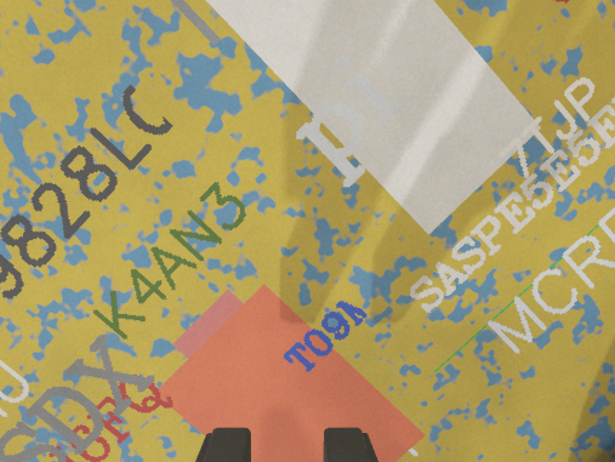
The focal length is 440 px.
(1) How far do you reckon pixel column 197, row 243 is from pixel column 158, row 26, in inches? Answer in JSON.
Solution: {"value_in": 2.1}
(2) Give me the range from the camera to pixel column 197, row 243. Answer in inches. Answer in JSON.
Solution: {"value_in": 4.6}
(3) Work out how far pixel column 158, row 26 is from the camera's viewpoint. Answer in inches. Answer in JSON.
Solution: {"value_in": 4.2}
